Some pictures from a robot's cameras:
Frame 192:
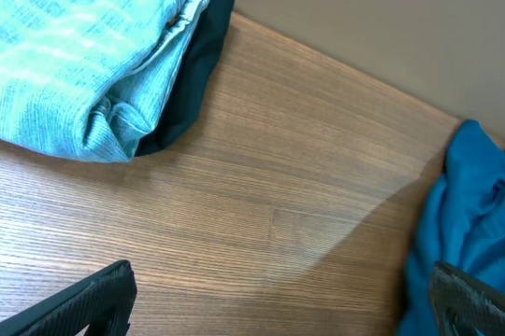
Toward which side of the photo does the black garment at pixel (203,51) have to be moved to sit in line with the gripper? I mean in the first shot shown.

right

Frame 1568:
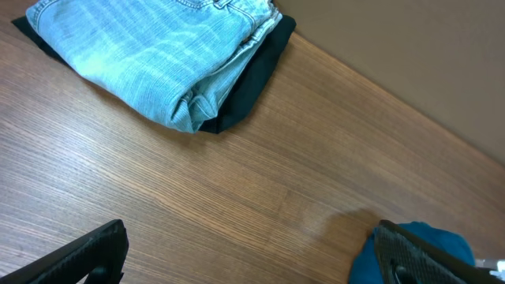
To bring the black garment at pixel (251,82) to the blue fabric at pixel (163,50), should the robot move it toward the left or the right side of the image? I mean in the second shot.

left

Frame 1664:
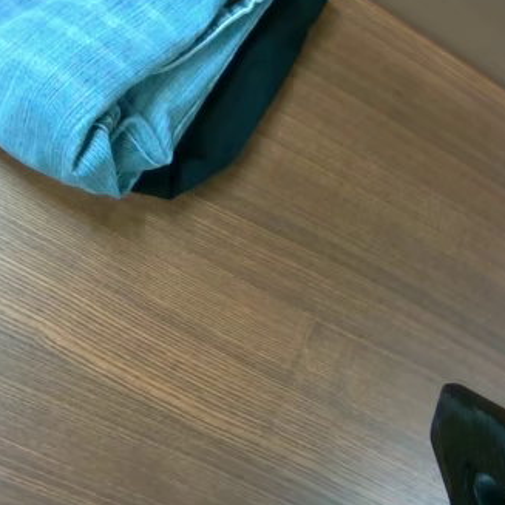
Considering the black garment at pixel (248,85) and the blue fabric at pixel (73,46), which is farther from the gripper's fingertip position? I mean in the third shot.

the black garment

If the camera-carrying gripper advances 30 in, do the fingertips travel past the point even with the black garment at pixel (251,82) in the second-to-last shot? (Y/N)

Y

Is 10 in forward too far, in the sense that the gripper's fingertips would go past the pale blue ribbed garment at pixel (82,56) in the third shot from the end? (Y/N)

Y

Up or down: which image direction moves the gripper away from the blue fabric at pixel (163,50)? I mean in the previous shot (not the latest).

down

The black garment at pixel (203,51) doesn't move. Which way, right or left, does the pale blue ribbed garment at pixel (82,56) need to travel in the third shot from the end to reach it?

right

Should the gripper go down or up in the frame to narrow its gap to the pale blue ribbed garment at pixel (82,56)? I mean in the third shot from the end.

up

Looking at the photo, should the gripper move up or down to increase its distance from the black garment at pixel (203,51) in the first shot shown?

down

